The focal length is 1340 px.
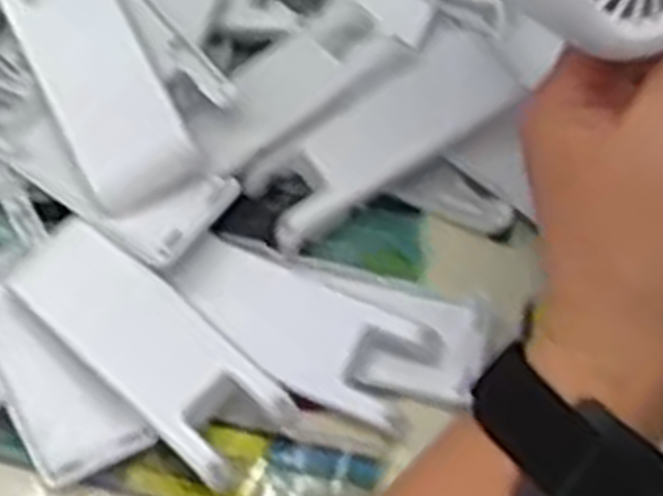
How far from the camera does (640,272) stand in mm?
355

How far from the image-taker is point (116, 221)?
17.76 inches

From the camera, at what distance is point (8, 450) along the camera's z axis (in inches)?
17.28

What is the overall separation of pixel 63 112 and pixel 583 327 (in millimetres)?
198

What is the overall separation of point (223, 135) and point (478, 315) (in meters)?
0.109

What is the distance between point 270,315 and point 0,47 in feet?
0.454

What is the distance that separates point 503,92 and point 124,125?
0.133 metres

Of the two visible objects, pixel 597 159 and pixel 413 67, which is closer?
pixel 597 159

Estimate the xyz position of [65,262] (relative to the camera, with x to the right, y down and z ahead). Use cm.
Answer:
(-9.0, 0.5, 45.1)

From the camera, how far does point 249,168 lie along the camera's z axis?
478 mm

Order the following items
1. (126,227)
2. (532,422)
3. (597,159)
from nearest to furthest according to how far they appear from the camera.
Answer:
(597,159) → (532,422) → (126,227)

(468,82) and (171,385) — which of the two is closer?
(171,385)

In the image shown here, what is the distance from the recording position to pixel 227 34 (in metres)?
0.502

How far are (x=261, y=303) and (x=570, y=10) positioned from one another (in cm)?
16.5

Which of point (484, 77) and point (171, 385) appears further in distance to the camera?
point (484, 77)

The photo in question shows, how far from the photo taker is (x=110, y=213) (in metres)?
0.451

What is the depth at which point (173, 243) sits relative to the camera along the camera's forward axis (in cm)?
43.6

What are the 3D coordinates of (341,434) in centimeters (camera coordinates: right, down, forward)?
(0.3, 6.3, 45.1)

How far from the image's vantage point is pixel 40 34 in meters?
0.464

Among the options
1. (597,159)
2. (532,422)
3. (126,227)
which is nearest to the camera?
(597,159)

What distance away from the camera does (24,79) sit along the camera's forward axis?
18.51 inches

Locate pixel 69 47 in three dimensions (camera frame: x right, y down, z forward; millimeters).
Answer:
(-91, -70, 461)

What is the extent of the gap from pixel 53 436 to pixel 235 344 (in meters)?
0.067
